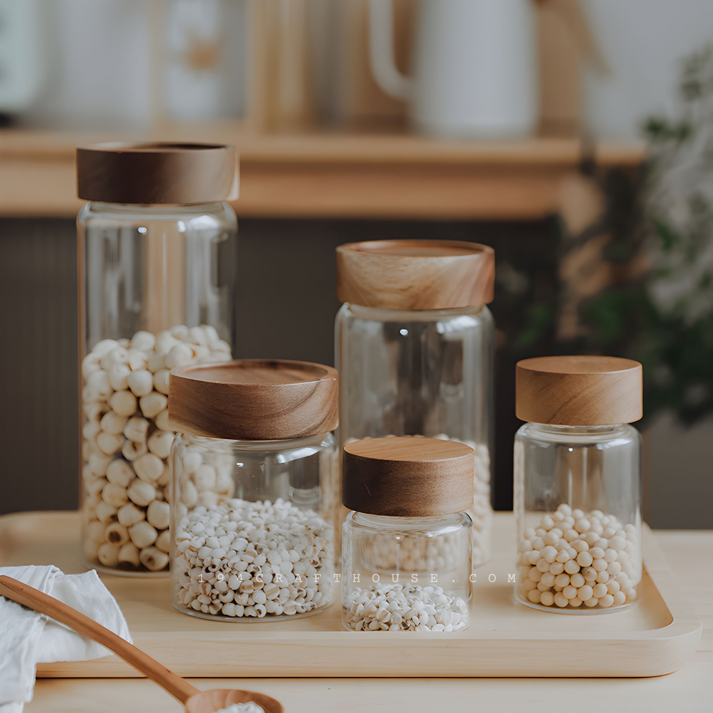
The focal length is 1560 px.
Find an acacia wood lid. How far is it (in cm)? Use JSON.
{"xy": [254, 399], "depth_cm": 68.2}
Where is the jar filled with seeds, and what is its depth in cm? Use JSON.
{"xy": [145, 329], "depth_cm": 78.9}
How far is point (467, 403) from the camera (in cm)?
80.9
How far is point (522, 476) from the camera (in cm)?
74.9
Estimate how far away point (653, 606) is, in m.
0.73
